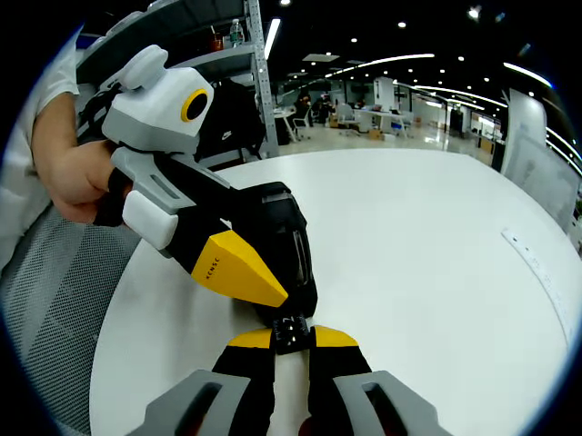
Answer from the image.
[request] Need depth of the small end hook near (291, 332) from the camera. [mm]
[reply] 115 mm.
[request] depth of pixel (228, 319)
[mm]
[reply] 148 mm.
[request] Please identify which of pixel (303, 113) and pixel (130, 271) is nearest the camera.
[reply] Pixel (130, 271).
[request] How far off is pixel (314, 235) from whoever took this picture in mm?
[reply] 232 mm.
[request] Please tell me the depth of pixel (166, 288) as seen from the camera. [mm]
[reply] 180 mm.
